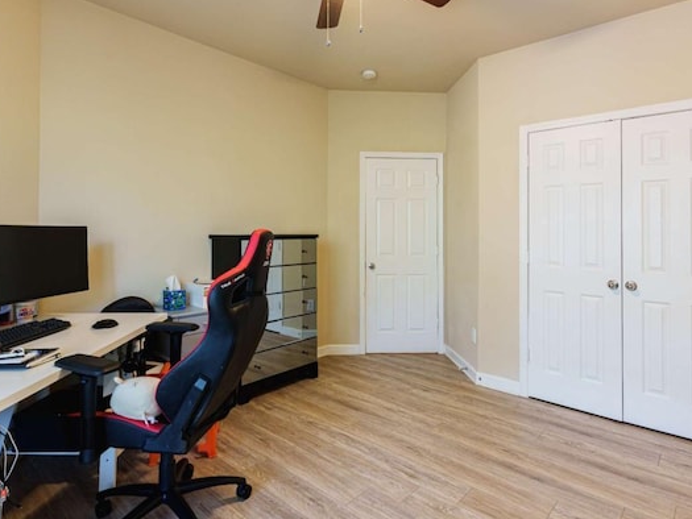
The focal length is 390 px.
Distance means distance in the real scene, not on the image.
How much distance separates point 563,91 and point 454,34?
927 millimetres

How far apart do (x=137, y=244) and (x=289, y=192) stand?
151 cm

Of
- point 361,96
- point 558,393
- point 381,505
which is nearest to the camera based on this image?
point 381,505

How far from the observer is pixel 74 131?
8.15ft

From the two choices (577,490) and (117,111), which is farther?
(117,111)

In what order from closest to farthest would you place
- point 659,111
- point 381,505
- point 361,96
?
point 381,505 < point 659,111 < point 361,96

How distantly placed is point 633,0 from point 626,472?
9.30 ft

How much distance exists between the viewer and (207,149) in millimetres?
3208

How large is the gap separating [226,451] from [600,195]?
3041mm

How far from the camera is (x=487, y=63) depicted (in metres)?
3.34

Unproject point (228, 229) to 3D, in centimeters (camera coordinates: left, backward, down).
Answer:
(101, -338, -26)

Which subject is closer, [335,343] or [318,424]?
[318,424]

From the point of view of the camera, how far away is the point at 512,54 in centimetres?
321

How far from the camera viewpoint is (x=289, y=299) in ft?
11.4

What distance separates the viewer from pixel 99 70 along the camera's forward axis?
2576 mm

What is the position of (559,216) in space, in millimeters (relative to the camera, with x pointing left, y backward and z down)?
(-1625, -3036, -328)

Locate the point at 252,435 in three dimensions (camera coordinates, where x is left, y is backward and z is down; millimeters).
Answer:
(608, -2561, 1137)

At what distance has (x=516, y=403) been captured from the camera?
3094mm

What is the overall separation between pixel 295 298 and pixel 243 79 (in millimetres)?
1986

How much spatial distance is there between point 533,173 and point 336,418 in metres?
2.40

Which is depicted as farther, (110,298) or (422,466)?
(110,298)

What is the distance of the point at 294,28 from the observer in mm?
2876

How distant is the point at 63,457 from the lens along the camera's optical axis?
227cm
